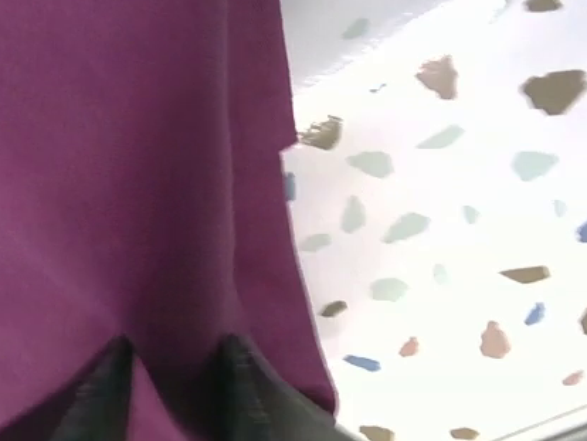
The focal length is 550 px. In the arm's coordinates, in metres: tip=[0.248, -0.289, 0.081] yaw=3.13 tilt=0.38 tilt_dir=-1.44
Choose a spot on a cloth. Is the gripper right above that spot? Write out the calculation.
Cloth: pixel (21, 124)
Where the gripper would land: (181, 341)
Offset right in the picture ≈ -0.043 m
Offset up in the picture ≈ 0.054 m
Picture right, in the arm's axes = (cos(yaw), sin(yaw)) = (cos(3.13), sin(3.13)) = (-1.000, 0.012)
Picture up, in the arm's axes = (-sin(yaw), cos(yaw)) = (-0.012, -1.000)
Move = offset right × picture right + offset up × picture up = -0.043 × (-1.000, 0.012) + 0.054 × (-0.012, -1.000) = (0.042, -0.055) m
Goal = tip + move = (0.248, -0.289) + (0.042, -0.055) = (0.290, -0.344) m
Distance to move = √(0.042² + (-0.055)²) = 0.069 m
Lined up (within 0.02 m)? 0.069 ≥ 0.02, so no
